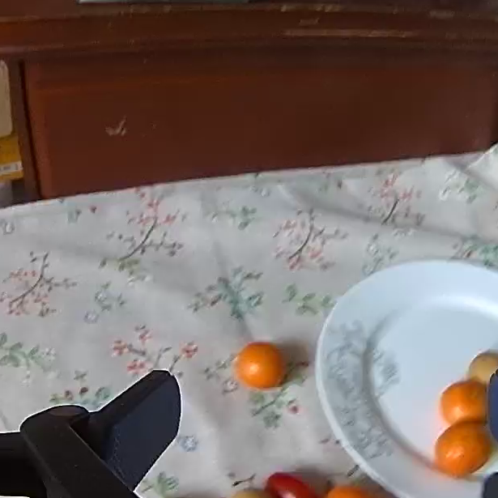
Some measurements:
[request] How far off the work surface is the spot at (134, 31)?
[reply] Its height is 0.149 meters.
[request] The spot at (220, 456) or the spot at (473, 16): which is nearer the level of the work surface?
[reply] The spot at (220, 456) is lower.
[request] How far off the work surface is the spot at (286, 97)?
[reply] It's 0.081 meters up.
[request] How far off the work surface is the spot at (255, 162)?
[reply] It's 0.020 meters up.
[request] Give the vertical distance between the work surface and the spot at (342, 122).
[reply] It's 0.054 meters up.
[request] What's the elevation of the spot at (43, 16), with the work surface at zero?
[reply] It's 0.164 meters up.
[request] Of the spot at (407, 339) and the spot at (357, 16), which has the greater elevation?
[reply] The spot at (357, 16) is higher.
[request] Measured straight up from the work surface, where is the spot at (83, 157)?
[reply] It's 0.042 meters up.
